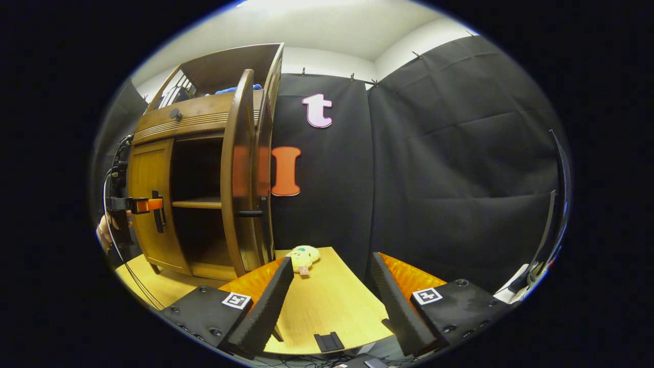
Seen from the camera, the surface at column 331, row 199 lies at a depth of 39.8 in.
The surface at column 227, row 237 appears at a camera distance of 5.3 in.
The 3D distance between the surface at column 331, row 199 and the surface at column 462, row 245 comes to 31.0 in.
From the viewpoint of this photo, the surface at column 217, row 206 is 13.7 in away.
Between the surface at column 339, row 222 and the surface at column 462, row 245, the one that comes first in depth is the surface at column 462, row 245.
